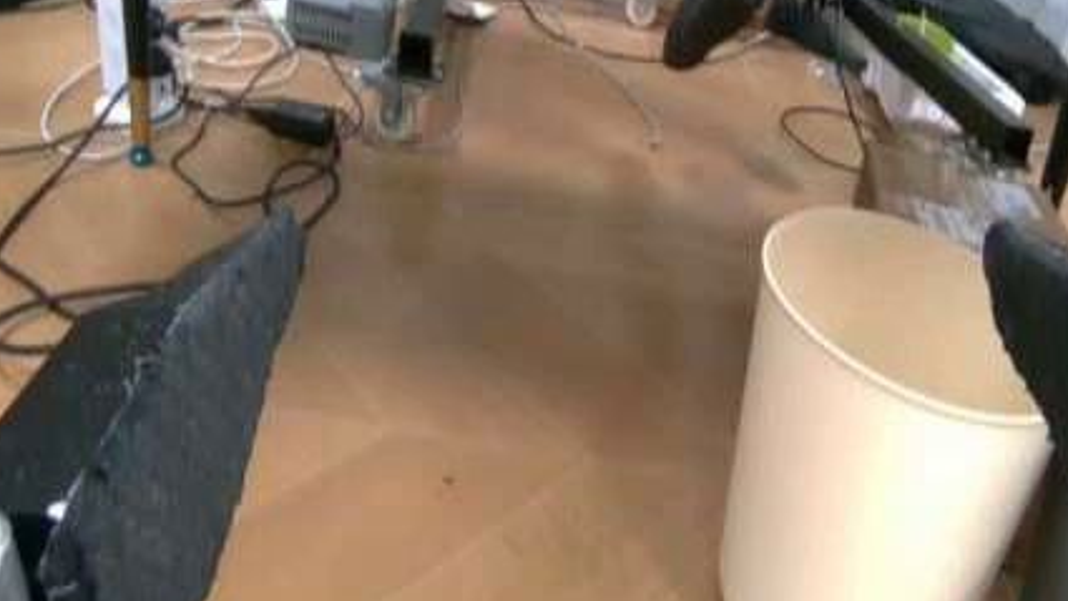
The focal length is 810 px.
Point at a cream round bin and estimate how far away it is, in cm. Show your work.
Position in the image: (890, 438)
Endpoints: (737, 454), (1028, 495)
Size in the image = sqrt((1028 - 737)**2 + (495 - 454)**2) = 294 px
Actual size ~ 19.3 cm
Depth = focal length * actual size / size in the image = 810 * 19.3 / 294 = 53.2 cm
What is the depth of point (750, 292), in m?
1.10
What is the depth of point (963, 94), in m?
1.40
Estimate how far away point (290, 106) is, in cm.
124.5
